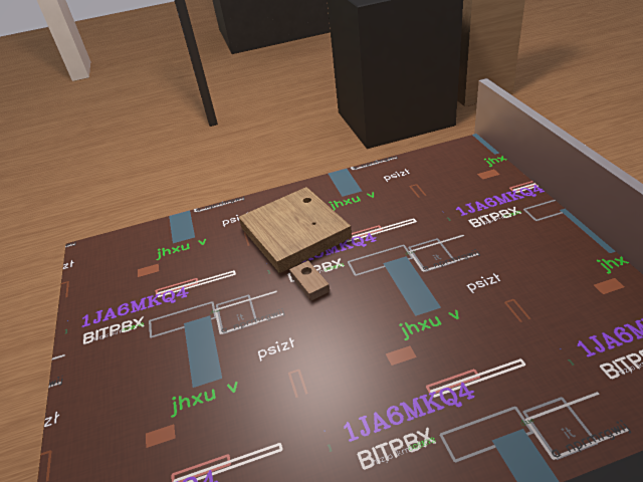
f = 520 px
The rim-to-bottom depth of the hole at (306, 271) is 0.4 in.
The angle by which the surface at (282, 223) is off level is 0 degrees.
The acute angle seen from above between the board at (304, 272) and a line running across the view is 60 degrees.
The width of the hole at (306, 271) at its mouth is 0.8 in.
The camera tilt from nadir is 50 degrees.
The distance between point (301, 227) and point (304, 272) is 4.2 in.
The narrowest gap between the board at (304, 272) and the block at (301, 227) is 0.8 in.
